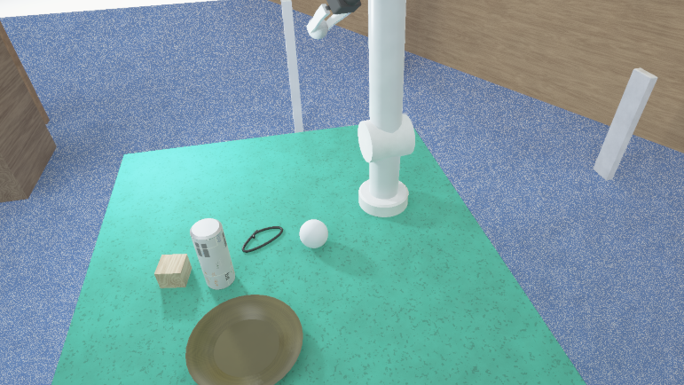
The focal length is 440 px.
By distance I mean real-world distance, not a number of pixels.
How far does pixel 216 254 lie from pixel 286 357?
210 millimetres

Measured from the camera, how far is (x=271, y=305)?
0.755m

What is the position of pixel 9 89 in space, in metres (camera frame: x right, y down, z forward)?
(-1.534, -0.477, 2.052)

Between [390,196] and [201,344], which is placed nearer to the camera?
[201,344]

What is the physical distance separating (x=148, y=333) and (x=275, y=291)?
0.718 ft

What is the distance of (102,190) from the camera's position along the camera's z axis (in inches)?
82.95

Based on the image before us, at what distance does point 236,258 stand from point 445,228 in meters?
0.430

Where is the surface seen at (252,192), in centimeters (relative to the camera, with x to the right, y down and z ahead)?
(-20.8, 0.1, 102.8)

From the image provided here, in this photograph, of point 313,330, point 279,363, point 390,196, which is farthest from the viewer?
point 390,196

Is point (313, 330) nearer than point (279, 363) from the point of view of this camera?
No

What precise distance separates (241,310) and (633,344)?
1.307m

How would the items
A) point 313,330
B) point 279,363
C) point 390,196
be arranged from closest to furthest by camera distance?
point 279,363
point 313,330
point 390,196

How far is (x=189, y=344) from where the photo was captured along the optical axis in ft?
2.280

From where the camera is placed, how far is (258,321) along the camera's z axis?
74.4 cm

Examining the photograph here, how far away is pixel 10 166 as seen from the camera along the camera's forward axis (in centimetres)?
196.2

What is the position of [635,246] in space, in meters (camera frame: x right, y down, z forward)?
(1.160, 0.212, 1.732)

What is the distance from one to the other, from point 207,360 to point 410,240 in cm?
43.7

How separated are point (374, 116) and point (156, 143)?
6.329 ft

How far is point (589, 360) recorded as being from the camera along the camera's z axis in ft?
4.452

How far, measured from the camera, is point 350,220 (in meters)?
0.944

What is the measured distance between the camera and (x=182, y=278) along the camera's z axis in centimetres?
79.6

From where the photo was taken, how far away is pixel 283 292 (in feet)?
2.614
